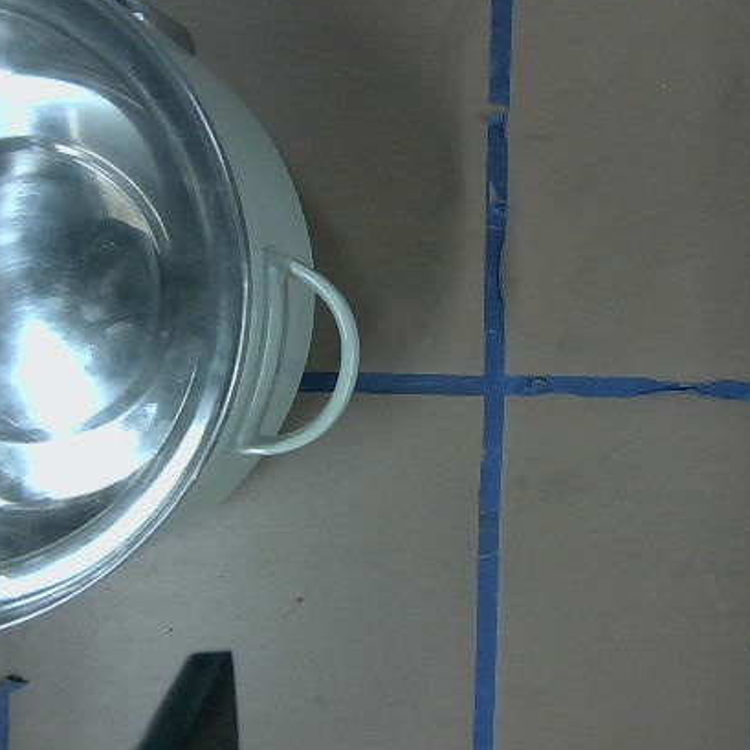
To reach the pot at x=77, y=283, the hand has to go left.
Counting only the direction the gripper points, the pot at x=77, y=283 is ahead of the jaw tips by 8.1 inches.
